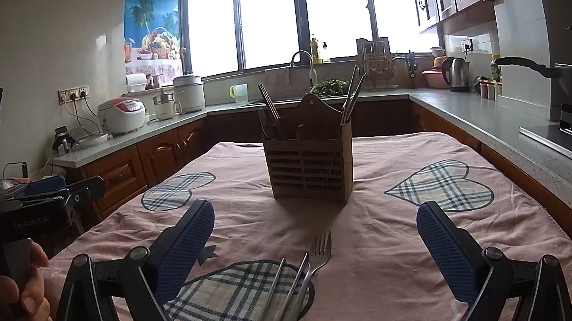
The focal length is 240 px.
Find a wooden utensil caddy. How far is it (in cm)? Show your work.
Pixel: (309, 165)
Edge pixels: (307, 95), (307, 198)
Size in the image = 198 - 95 = 103 px
Real size ≈ 18.9 cm
Distance from the camera = focal length * real size / size in the image = 240 * 18.9 / 103 = 44.0 cm
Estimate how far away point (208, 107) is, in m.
2.000
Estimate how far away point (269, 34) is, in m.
2.246
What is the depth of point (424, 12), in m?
1.569
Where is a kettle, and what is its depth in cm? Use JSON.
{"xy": [457, 67], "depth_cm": 135.0}
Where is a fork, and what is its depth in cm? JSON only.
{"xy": [320, 246], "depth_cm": 29.2}
